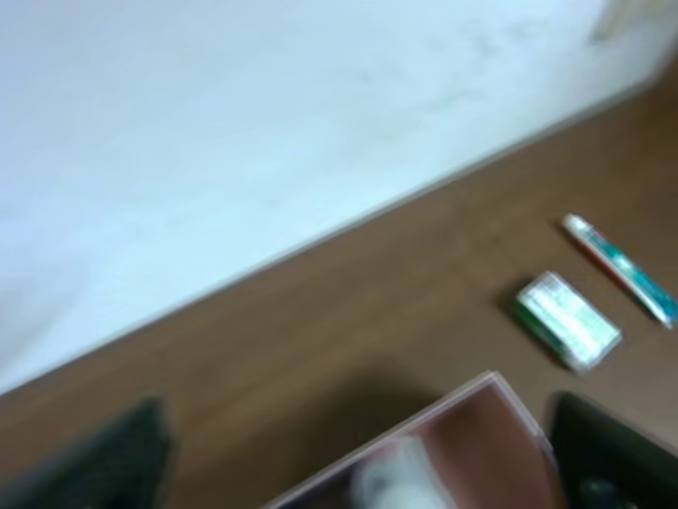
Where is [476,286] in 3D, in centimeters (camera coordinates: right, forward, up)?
(15.0, 49.1, -3.5)

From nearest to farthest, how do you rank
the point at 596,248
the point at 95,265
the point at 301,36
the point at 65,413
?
the point at 301,36
the point at 95,265
the point at 65,413
the point at 596,248

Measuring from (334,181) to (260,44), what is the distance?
18.0cm

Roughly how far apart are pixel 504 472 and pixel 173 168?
36.6 centimetres

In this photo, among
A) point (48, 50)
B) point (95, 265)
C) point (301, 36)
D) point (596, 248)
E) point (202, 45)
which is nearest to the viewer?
point (48, 50)

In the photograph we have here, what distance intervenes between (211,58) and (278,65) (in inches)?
1.93

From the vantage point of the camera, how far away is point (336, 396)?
16.62 inches

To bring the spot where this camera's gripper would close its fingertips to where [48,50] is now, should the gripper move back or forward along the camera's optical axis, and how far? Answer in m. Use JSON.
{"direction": "forward", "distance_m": 0.147}

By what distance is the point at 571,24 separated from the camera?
46.5cm

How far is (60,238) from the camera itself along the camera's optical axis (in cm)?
33.9

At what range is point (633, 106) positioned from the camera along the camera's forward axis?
656mm

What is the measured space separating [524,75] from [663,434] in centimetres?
38.7

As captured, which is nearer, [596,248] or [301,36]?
[301,36]

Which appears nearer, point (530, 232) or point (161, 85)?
point (161, 85)

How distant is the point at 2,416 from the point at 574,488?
479mm

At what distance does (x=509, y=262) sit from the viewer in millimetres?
507

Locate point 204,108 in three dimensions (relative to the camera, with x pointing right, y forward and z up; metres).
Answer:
(-0.091, 0.316, 0.099)

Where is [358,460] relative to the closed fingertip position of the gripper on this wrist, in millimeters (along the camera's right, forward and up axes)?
(10, 232, -113)

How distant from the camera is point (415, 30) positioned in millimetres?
361

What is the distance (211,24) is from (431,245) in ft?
1.08

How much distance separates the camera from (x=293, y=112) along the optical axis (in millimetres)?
361

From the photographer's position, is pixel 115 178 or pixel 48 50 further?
pixel 115 178

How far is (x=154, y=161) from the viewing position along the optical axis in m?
0.33

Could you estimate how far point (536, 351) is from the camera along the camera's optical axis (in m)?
0.45

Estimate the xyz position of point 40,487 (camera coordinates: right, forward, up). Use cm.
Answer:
(-4.0, 6.3, -3.1)

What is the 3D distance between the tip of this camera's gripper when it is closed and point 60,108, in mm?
264

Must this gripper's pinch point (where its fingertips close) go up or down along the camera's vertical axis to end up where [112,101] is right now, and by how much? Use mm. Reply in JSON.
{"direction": "up", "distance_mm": 126}
